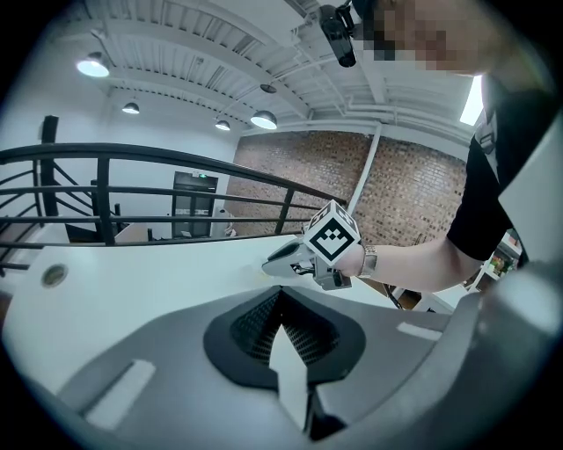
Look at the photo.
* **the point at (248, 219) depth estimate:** 115.9 centimeters
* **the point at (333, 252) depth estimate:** 19.5 centimeters
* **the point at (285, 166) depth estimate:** 360.8 centimeters
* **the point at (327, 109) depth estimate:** 257.1 centimeters
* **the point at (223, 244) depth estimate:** 36.8 centimeters
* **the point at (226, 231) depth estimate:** 538.0 centimeters
